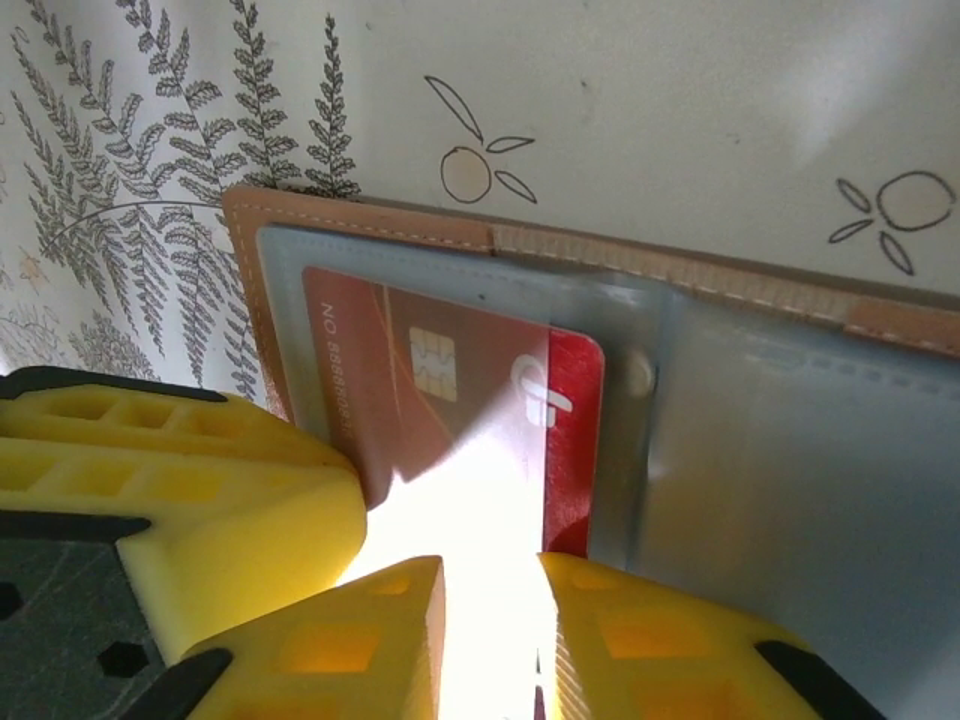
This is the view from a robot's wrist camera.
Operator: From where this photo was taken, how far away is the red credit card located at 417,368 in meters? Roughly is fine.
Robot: 0.09 m.
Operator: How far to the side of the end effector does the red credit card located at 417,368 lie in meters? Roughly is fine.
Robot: Left: 0.01 m.
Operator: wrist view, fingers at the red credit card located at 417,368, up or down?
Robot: Up.
